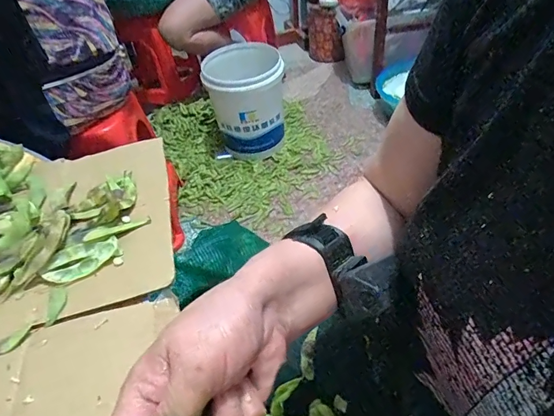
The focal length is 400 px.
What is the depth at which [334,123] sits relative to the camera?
1.76m

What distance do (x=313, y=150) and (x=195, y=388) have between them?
1.48 metres

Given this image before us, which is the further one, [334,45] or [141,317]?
[334,45]

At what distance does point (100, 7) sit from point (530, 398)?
1102 millimetres

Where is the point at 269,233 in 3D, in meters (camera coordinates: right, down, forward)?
(-0.024, 0.084, 1.335)

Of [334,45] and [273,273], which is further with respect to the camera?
[334,45]

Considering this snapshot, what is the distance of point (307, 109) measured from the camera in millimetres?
1858

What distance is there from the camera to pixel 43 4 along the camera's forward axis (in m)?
0.83

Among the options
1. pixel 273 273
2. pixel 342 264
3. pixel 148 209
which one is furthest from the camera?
pixel 148 209

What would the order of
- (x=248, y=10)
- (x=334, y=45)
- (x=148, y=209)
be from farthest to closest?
(x=334, y=45) → (x=248, y=10) → (x=148, y=209)

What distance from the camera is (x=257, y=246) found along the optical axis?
1.05 meters

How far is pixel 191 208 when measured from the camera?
1.43m

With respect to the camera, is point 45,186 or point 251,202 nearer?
point 45,186

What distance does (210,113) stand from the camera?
5.730 feet

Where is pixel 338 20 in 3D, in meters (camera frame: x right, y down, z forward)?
(0.288, -0.878, 1.899)

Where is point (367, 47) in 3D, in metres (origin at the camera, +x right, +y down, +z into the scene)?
(0.389, -0.689, 1.746)

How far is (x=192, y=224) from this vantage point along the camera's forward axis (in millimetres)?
1379

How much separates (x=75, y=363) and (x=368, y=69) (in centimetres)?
178.4

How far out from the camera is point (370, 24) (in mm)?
1710

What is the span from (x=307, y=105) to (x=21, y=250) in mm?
1666

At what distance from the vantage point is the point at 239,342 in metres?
0.21

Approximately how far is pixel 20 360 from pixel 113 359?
0.07 m

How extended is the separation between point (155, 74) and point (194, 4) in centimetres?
48.0
